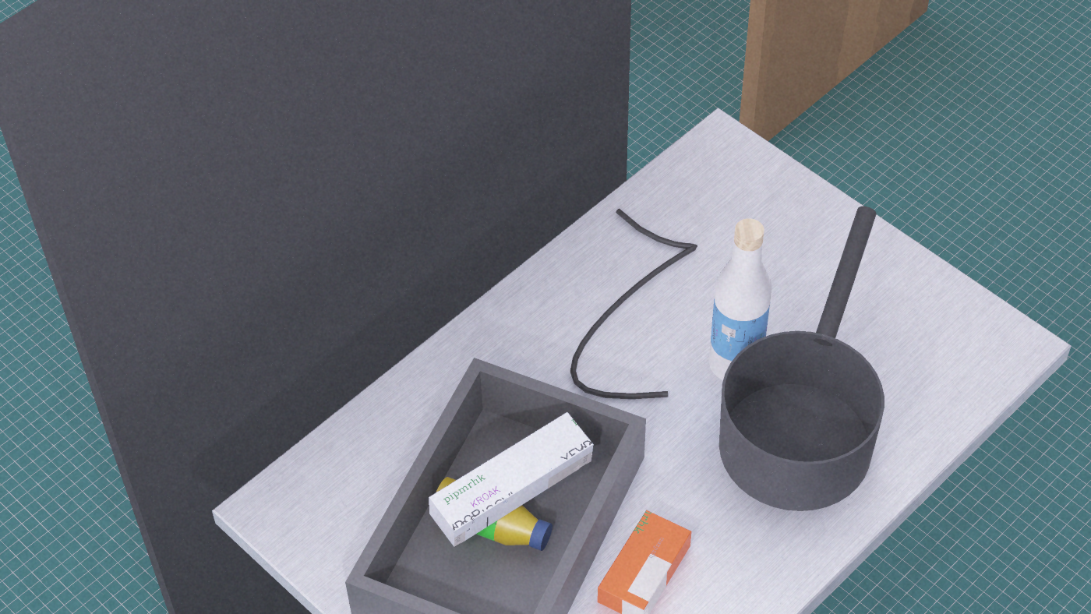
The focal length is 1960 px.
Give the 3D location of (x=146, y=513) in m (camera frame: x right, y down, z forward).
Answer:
(-0.468, 0.243, 2.304)

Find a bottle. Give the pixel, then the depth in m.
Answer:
(739,298), 2.065 m

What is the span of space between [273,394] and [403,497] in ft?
1.336

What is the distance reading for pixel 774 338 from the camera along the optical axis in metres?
2.104

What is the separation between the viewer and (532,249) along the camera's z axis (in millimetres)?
2637

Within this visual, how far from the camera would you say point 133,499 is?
2.279 metres

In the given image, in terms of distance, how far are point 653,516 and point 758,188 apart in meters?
0.498

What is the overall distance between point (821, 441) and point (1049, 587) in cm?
90.3

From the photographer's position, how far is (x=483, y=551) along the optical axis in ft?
6.728

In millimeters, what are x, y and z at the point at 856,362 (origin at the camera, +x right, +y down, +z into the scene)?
(332, 59, 2094)

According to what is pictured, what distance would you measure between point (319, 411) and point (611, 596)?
61.3 cm

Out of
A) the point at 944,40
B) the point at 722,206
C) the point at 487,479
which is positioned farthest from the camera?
the point at 944,40

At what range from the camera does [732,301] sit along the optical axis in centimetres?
207.0

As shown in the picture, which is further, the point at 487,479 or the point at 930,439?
the point at 930,439

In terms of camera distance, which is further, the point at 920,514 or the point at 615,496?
the point at 920,514

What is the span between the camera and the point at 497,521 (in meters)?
2.024

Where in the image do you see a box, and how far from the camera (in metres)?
[644, 566], 2.004 metres

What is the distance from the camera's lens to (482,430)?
7.031ft

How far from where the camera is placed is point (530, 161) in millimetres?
2498
